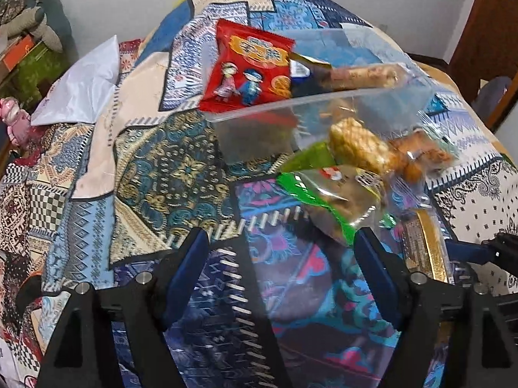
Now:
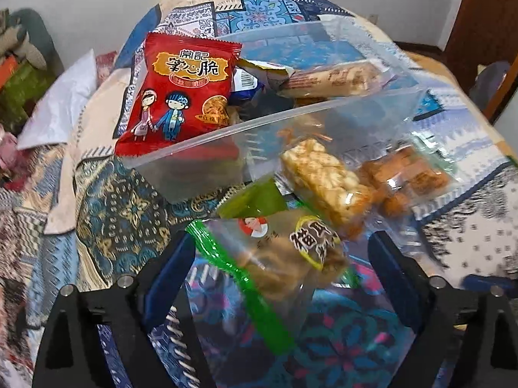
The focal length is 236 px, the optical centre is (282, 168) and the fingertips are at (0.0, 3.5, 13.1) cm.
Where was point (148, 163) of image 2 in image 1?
[228, 120]
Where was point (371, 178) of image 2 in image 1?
[395, 149]
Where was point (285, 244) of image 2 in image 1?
[353, 184]
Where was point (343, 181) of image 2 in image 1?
[378, 147]
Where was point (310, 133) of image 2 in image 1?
[348, 115]
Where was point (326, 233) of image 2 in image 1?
[376, 177]
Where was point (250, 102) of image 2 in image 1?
[297, 88]
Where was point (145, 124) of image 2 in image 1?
[229, 88]
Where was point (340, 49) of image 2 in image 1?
[363, 54]
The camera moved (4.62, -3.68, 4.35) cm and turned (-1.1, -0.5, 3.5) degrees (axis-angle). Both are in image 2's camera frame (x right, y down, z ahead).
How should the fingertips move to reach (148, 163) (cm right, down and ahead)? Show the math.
Same point in image 1: (228, 120)
Lens distortion: too large to triangulate
Estimated depth ≈ 14.0 cm
Right of the camera ≈ -9.0 cm
Down from the camera ≈ -0.3 cm
From the fingertips = (right, down, depth) − fingertips = (-9.0, -0.3, 14.0) − (0.0, 3.5, 13.1) = (-9.0, -3.8, 0.9) cm
If I closed now, would that point be between the fingertips? no
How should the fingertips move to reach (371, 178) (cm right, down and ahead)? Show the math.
Same point in image 1: (395, 149)
Lens distortion: too large to triangulate
Estimated depth ≈ 17.4 cm
Right of the camera ≈ 6.9 cm
Down from the camera ≈ 0.8 cm
From the fingertips = (right, down, depth) − fingertips = (6.9, 0.8, 17.4) − (0.0, 3.5, 13.1) = (6.9, -2.7, 4.3) cm
If I closed now, would that point be between the fingertips? no
